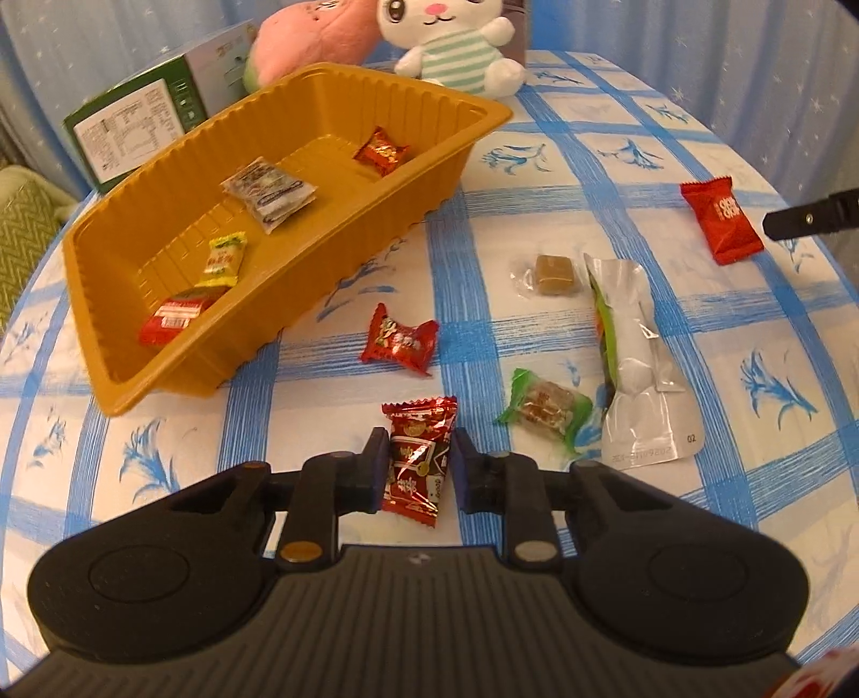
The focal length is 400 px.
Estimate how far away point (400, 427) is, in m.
0.16
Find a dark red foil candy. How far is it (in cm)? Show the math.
Position in the image: (419, 428)
Opposite edges: (419, 400), (420, 522)
Apparent span = sqrt((420 - 419)^2 + (522 - 400)^2) = 122 px
True span: about 4.9 cm
Depth = focal length * true span / apparent span = 400 * 4.9 / 122 = 16.1 cm
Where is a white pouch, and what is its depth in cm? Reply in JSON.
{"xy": [634, 364], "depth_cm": 16.2}
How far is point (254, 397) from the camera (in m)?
0.20
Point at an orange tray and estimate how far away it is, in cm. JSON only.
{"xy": [135, 386], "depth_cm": 13.0}
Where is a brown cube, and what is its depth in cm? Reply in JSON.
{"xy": [553, 275], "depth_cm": 20.9}
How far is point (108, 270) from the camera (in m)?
0.23
